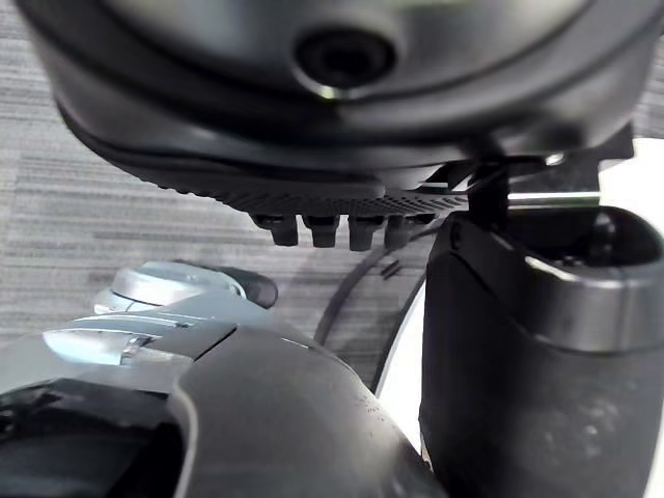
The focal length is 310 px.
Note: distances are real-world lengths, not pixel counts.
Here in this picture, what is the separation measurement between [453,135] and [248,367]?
0.08 meters

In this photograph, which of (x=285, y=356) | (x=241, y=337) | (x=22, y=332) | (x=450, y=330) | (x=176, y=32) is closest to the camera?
(x=176, y=32)

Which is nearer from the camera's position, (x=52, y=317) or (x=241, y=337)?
(x=241, y=337)

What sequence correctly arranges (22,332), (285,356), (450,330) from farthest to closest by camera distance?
(22,332) > (285,356) > (450,330)

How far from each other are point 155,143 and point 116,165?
0.046 feet

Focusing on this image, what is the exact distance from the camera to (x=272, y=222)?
11.5 cm

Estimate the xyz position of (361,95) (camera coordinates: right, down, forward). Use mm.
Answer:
(2, -24, 45)

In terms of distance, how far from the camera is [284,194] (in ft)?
0.24

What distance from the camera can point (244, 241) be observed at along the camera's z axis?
0.58m

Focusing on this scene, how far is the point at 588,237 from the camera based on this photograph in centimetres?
5.2

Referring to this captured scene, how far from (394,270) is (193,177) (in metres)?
0.60

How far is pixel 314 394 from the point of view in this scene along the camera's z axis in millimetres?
78

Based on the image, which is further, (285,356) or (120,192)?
(120,192)

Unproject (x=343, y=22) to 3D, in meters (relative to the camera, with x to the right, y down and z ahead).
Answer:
(0.000, -0.029, 0.036)

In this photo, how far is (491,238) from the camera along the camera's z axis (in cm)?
5.3

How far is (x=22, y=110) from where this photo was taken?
501 millimetres

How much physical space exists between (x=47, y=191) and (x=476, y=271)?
2.289 ft

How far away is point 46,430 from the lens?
51 millimetres

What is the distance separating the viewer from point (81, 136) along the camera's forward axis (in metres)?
0.05

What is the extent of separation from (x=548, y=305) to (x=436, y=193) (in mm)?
41

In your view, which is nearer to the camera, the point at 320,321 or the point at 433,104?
the point at 433,104

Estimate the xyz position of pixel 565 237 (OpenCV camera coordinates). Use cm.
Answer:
(3.8, -0.5, 5.3)

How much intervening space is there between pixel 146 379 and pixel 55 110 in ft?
2.21
